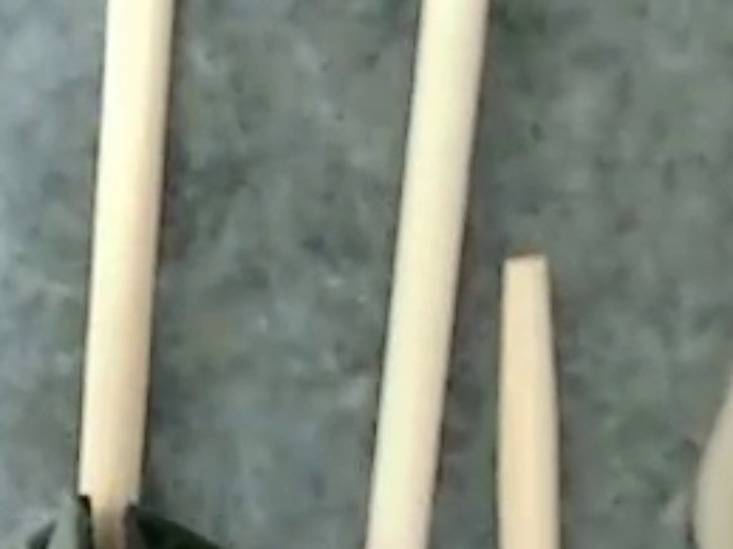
Q: How much distance lies between point (224, 301) and the wooden chopstick near (142, 128), point to point? Use a full sentence.
A: The distance from point (224, 301) to the wooden chopstick near (142, 128) is 19 mm.
Q: Report the depth value at the wooden chopstick near (142, 128). Use a full sentence.
A: As far as I can tell, the wooden chopstick near (142, 128) is 125 mm from the camera.
Q: What distance is point (94, 162) from the camera at? Tell me briefly.
A: From the lens, point (94, 162) is about 126 mm away.
Q: Please report the distance between the lens and point (324, 383). Tell me briefly.
A: The camera is separated from point (324, 383) by 133 mm.
Q: What is the direct line distance between point (213, 7) and point (666, 188)? Tell me briefly.
A: Going straight from point (213, 7) to point (666, 188) covers 50 mm.
Q: For this image, determine the depth of point (224, 301). Tell me briefly.
A: The z-distance from the camera to point (224, 301) is 131 mm.
Q: Less than 60 mm from the camera: is that where point (666, 188) is? Return a boolean.
A: False
